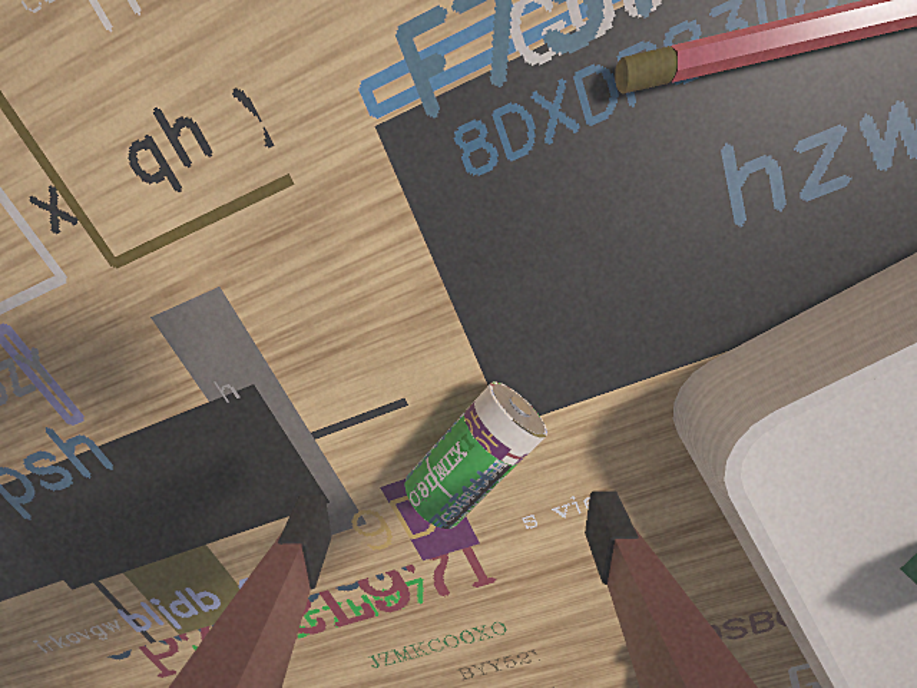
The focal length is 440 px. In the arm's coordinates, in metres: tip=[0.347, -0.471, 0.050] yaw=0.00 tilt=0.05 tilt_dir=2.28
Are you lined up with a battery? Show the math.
Battery: at (474, 456)
Spot straight below the gripper: (460, 445)
Offset right in the picture: about 0.004 m
Offset up in the picture: about -0.001 m
Picture right, in the arm's axes = (cos(yaw), sin(yaw)) = (cos(0.00), sin(0.00)) = (1.000, 0.000)
Picture up, in the arm's axes = (-sin(yaw), cos(yaw)) = (0.000, 1.000)
Move = offset right * picture right + offset up * picture up = 0.004 * (1.000, 0.000) + (-0.001) * (0.000, 1.000) = (0.004, -0.001) m
Goal = tip + move = (0.347, -0.471) + (0.004, -0.001) = (0.351, -0.472) m
Distance to move = sqrt(0.004^2 + (-0.001)^2) = 0.004 m
Lined up (within 0.02 m)? 0.004 < 0.02, so yes
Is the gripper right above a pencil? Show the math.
Pencil: at (764, 42)
Spot straight below the gripper: (460, 445)
Offset right in the picture: about 0.080 m
Offset up in the picture: about 0.118 m
Picture right, in the arm's axes = (cos(yaw), sin(yaw)) = (cos(0.00), sin(0.00)) = (1.000, 0.000)
Picture up, in the arm's axes = (-sin(yaw), cos(yaw)) = (0.000, 1.000)
Move = offset right * picture right + offset up * picture up = 0.080 * (1.000, 0.000) + 0.118 * (0.000, 1.000) = (0.080, 0.118) m
Goal = tip + move = (0.347, -0.471) + (0.080, 0.118) = (0.427, -0.353) m
Distance to move = sqrt(0.080^2 + 0.118^2) = 0.143 m
Lined up (within 0.02 m)? 0.143 >= 0.02, so no
